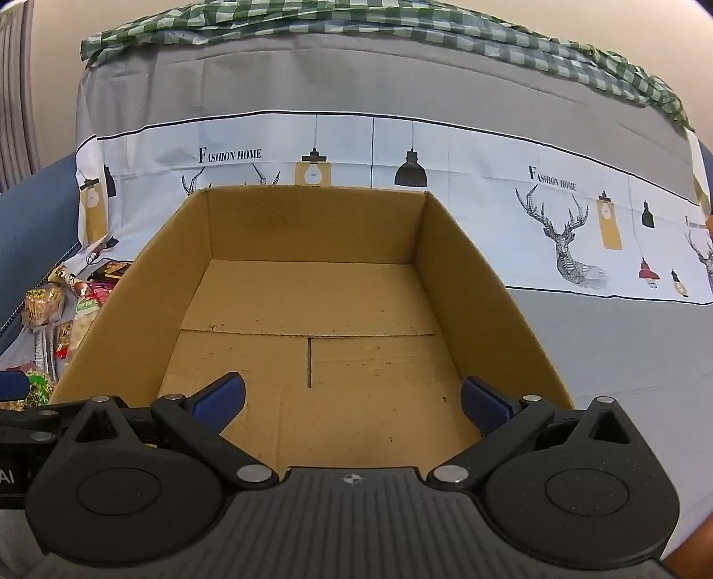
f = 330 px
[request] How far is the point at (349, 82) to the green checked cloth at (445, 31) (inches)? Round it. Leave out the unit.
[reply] 9
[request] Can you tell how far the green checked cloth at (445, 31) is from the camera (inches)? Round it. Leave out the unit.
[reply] 18
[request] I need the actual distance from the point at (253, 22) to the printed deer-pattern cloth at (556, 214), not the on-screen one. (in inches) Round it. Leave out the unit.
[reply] 26
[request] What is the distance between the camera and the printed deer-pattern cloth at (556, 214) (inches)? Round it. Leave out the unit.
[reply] 21
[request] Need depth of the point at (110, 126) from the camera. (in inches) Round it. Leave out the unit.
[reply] 18
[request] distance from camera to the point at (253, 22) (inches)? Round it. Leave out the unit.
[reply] 16
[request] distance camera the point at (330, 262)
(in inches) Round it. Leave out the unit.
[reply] 17
